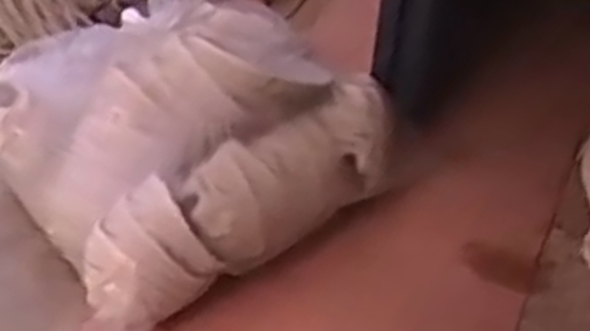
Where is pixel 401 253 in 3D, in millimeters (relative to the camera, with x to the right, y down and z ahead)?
(141, 116, 1365)

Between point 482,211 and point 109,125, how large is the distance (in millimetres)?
527

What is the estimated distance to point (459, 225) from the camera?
1.426 m

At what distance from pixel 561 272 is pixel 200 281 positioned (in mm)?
514

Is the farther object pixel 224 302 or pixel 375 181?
pixel 375 181

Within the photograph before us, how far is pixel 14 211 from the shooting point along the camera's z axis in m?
1.426

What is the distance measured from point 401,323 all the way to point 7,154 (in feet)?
1.850

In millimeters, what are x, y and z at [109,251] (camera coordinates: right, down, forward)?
(-222, 102, 1220)

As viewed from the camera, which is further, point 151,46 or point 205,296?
point 151,46

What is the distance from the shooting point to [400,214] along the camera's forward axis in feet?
4.578

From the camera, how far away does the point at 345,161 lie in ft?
4.613

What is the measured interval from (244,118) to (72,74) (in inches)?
10.39

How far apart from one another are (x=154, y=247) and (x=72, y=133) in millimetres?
237

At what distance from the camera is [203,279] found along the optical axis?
1.252 m

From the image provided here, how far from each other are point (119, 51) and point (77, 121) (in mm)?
166

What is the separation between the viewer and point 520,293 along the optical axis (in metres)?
1.405

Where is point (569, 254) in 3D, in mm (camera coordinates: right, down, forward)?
(383, 124, 1444)

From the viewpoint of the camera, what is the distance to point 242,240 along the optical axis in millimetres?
1273

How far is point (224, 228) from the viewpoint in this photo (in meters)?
1.239

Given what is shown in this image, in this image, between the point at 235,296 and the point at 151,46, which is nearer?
the point at 235,296

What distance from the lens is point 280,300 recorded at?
1.283 m
